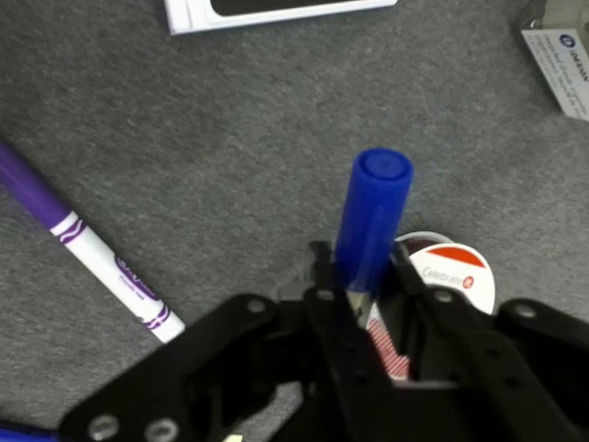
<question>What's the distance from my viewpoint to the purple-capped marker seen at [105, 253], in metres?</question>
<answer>0.246</answer>
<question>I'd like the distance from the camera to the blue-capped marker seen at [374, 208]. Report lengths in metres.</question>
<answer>0.138</answer>
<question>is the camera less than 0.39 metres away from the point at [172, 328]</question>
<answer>yes</answer>
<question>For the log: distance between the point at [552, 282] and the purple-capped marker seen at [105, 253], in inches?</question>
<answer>13.8</answer>
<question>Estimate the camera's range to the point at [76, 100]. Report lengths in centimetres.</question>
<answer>22.8</answer>
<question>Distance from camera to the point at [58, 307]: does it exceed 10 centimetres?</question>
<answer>yes</answer>
